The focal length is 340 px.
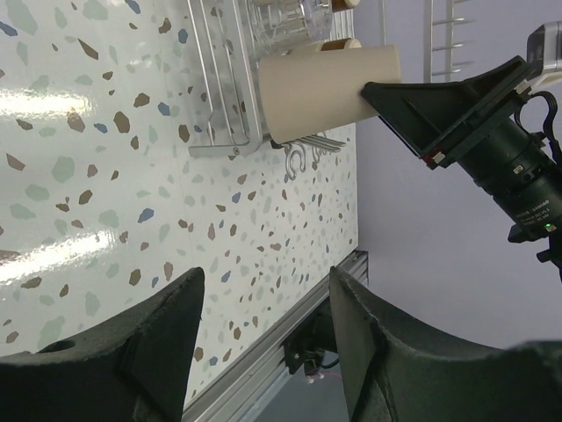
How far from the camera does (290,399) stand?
61.1 centimetres

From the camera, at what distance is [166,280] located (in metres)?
0.36

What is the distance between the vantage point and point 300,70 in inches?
12.46

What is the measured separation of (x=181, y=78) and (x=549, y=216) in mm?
371

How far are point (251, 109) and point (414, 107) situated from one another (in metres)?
0.14

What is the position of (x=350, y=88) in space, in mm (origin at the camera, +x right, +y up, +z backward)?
(58, 114, -310)

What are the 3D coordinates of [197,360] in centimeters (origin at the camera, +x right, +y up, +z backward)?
(-10.8, -17.7, -41.1)

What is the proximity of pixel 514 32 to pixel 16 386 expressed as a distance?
0.81 m

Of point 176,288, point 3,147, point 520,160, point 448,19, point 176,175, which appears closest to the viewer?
point 176,288

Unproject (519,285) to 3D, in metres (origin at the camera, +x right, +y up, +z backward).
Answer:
(0.488, -0.150, -0.709)

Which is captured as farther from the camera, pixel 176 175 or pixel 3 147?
pixel 176 175

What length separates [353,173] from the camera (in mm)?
779

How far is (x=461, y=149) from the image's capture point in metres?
0.29

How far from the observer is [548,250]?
30.5cm

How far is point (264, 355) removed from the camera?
529 mm

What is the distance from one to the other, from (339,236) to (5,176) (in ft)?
1.95

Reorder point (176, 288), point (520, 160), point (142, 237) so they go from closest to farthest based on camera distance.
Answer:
point (176, 288) < point (520, 160) < point (142, 237)

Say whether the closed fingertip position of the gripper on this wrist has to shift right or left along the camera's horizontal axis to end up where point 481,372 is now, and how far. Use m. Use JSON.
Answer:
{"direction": "right", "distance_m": 0.033}

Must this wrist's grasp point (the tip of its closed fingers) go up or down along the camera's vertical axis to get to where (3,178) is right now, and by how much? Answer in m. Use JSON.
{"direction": "up", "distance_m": 0.049}

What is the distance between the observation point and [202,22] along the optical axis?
0.37 metres

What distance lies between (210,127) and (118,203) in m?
0.14

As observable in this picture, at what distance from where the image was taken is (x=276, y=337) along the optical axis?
0.55 meters

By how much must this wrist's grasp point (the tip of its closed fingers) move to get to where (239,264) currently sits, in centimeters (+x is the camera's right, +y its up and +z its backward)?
(-5.6, -4.4, -31.5)

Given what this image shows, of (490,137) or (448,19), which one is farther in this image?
(448,19)

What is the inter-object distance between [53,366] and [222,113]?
0.39m

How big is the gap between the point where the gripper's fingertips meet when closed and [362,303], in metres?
0.06

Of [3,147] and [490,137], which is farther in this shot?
[490,137]
